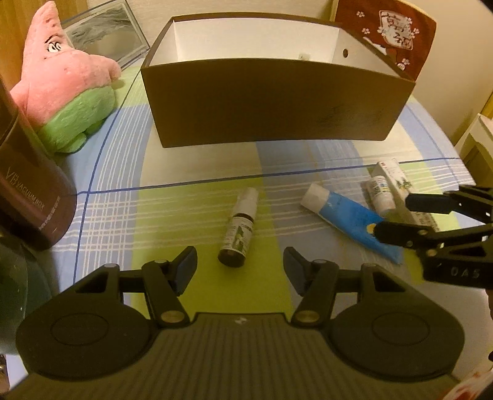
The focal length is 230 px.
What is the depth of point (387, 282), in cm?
7.4
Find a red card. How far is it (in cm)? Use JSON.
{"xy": [388, 34], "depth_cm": 32.1}
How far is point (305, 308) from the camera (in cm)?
6.4
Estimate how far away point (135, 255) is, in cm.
20.8
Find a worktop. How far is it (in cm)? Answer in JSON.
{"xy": [123, 197], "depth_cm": 24.5}
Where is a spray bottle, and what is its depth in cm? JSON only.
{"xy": [239, 229], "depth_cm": 20.5}
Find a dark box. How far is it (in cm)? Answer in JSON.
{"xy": [277, 105], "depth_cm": 24.7}
